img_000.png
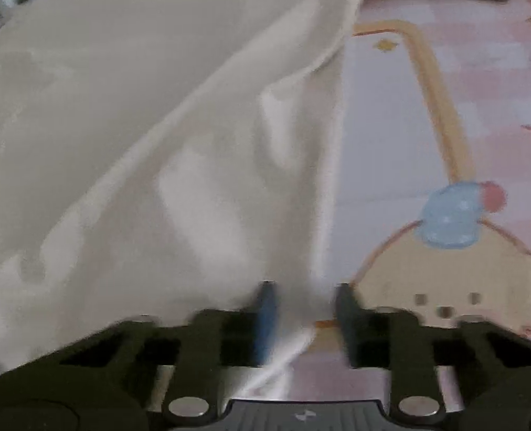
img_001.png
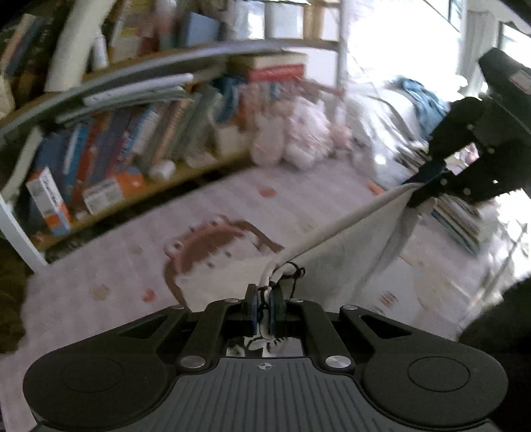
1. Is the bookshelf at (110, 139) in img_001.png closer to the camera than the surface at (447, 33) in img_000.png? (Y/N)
N.
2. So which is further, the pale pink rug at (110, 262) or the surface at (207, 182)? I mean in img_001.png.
The surface at (207, 182).
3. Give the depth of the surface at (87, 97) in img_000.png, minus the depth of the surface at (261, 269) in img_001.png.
-8.2 cm.
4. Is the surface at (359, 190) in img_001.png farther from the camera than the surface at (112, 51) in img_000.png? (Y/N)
Y.
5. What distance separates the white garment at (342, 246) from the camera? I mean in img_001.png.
16.0 cm.
